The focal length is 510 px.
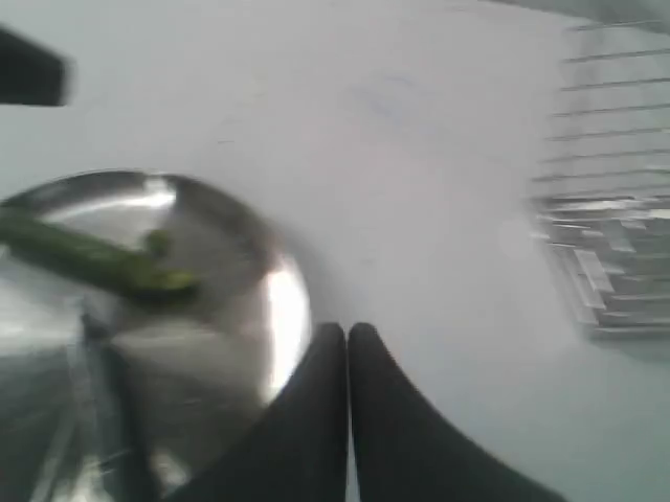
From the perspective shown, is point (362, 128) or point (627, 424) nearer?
point (627, 424)

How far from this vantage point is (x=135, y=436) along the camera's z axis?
0.292 metres

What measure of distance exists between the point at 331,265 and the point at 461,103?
0.683 feet

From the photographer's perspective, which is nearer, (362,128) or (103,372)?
(103,372)

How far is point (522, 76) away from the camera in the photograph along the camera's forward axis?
48.5 cm

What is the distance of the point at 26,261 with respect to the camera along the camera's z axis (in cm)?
35.9

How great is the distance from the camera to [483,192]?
398 mm

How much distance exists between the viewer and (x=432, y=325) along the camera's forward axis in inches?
12.98

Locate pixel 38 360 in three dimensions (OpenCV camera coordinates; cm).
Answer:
(-18.3, 8.1, 32.2)

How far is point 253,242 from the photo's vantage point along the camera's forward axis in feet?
1.221

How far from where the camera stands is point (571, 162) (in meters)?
0.413

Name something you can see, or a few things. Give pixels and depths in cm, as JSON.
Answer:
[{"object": "vegetable", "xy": [95, 261], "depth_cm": 33.6}]

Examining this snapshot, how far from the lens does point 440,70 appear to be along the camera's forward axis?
49.5 cm

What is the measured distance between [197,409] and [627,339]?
260 mm

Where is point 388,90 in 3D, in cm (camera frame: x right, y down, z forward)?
(5.1, -12.8, 47.8)

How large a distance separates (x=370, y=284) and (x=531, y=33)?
0.345 metres

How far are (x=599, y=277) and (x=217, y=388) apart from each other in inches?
9.97
